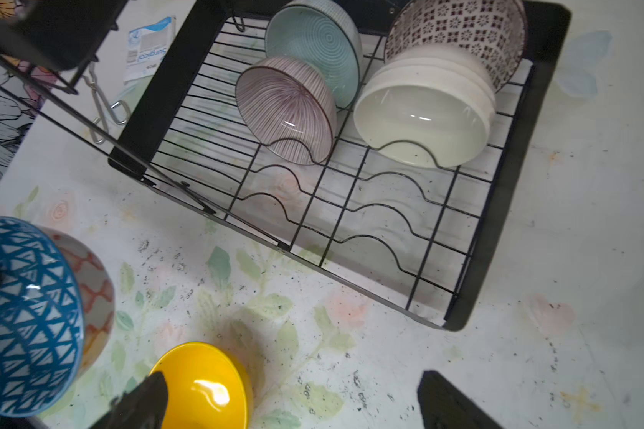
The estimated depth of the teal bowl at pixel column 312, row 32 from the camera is 27 centimetres.
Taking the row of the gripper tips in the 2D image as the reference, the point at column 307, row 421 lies below it.
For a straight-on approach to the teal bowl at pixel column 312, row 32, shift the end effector 2 centimetres right and 15 centimetres up.
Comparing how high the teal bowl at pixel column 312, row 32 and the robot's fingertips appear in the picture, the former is higher.
